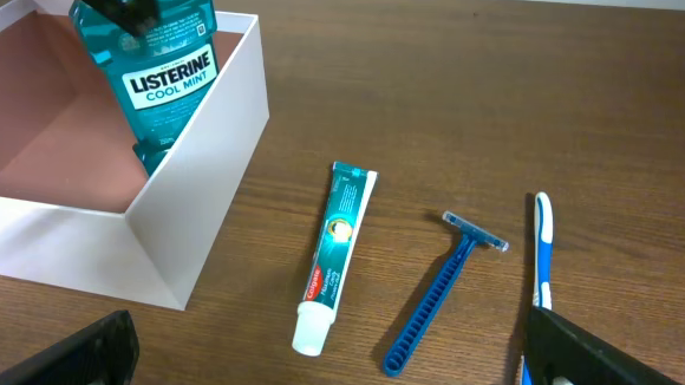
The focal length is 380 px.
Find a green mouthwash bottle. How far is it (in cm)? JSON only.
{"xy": [160, 66], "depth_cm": 22.3}
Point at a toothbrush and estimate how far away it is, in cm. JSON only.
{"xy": [542, 211], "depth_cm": 26.5}
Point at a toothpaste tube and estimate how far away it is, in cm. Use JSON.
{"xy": [353, 181], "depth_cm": 28.3}
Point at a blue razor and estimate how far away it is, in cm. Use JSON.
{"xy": [477, 235], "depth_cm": 25.2}
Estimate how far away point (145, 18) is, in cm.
17.6
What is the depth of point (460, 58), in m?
0.43
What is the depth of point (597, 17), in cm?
50.4
